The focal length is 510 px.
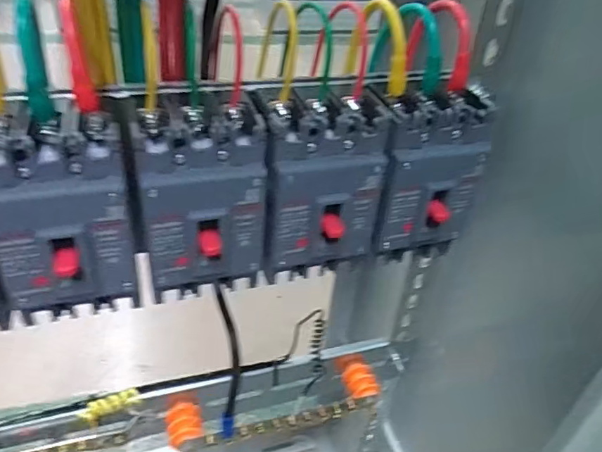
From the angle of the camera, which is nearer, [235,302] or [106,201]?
[106,201]

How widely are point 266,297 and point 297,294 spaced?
74mm

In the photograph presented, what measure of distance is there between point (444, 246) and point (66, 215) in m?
0.288

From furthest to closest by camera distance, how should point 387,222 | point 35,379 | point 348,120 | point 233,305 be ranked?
point 233,305 → point 35,379 → point 387,222 → point 348,120

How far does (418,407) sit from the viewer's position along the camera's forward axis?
2.190ft

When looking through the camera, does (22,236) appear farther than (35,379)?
No

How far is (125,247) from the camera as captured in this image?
0.314 metres

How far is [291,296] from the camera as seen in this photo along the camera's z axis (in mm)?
1216

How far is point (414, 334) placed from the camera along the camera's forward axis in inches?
23.81

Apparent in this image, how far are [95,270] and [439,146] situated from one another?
23.8 centimetres

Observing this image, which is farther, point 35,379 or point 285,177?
point 35,379

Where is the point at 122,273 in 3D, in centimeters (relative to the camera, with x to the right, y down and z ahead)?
(-11.3, 3.0, 32.4)

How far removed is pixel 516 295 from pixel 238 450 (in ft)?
1.987

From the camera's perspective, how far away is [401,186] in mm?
350

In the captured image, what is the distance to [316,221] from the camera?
1.119 feet

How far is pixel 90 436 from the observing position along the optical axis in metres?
0.502

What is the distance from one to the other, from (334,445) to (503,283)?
1.725 ft

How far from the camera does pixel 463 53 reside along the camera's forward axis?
35.1 centimetres

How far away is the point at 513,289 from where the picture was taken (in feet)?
1.863

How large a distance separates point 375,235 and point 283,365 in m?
0.237

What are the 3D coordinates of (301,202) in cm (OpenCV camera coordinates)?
(0.0, -1.5, 33.1)

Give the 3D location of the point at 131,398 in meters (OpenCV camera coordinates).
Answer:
(-0.148, 0.151, 0.449)

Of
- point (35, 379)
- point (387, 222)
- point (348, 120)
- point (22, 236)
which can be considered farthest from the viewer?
point (35, 379)
